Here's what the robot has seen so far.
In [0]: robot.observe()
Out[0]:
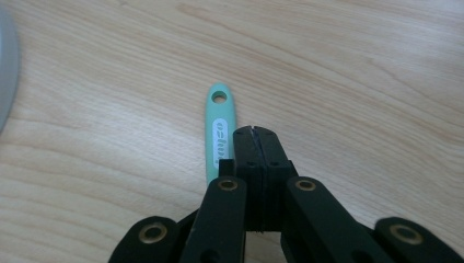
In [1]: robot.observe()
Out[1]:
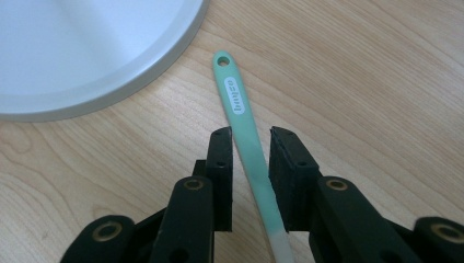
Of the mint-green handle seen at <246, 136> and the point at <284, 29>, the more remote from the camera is the point at <284, 29>.
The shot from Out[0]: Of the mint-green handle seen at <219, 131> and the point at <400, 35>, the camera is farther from the point at <400, 35>.
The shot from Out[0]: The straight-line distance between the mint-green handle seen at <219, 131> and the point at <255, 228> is 42 millimetres.
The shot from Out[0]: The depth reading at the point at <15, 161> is 119 millimetres.
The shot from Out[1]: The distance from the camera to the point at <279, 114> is 145 millimetres.
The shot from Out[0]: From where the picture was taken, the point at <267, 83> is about 131 millimetres away.
